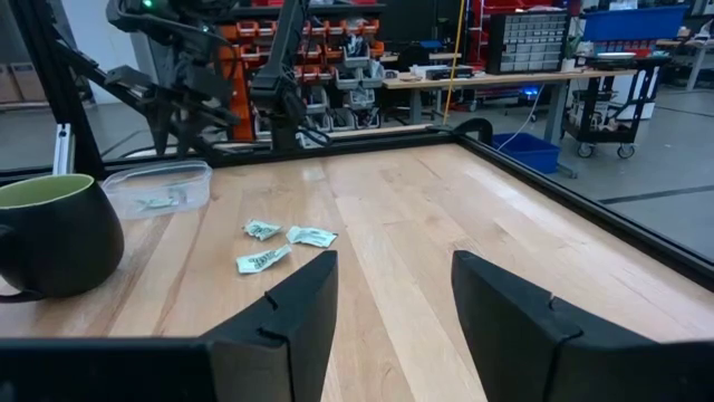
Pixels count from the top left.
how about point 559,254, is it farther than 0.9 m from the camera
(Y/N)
N

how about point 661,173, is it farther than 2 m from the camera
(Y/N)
Y

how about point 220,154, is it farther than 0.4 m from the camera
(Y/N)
Y

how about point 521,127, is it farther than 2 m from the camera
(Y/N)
Y

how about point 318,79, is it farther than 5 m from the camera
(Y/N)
N

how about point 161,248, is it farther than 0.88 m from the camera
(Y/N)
N

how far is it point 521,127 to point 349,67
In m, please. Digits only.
1.94

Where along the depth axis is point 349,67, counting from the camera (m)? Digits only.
2.25

